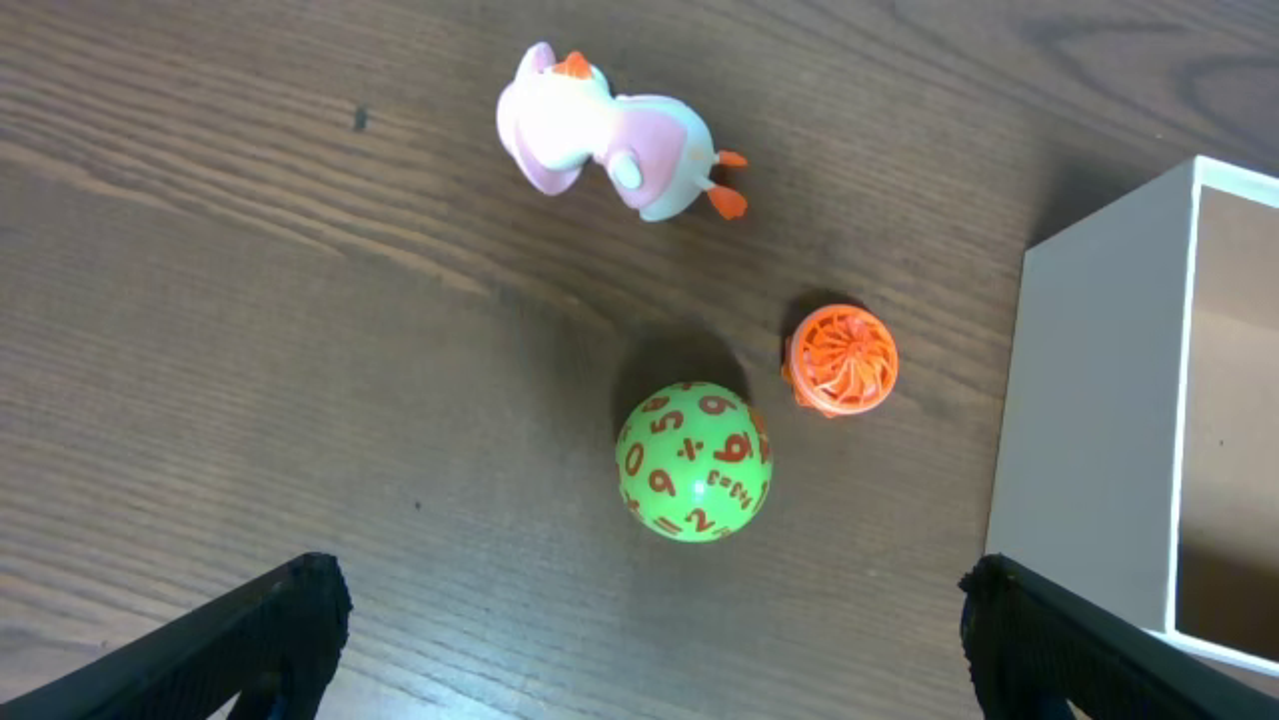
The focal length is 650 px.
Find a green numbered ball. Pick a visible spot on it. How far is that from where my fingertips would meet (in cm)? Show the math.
Where the fingertips would meet: pixel (637, 590), depth ~ 9.5 cm
Green numbered ball: pixel (694, 459), depth ~ 24.5 cm
Ahead = object depth - fingertip depth = 24.5 - 9.5 = 15.0 cm
Right of the fingertips ~ 2.0 cm
Down from the fingertips ~ 0.3 cm
Total distance = sqrt(ahead**2 + right**2 + down**2) = sqrt(15.0**2 + 2.0**2 + 0.3**2) = 15.1 cm
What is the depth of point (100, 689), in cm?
6.1
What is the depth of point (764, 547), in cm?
30.5
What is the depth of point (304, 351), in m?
0.30
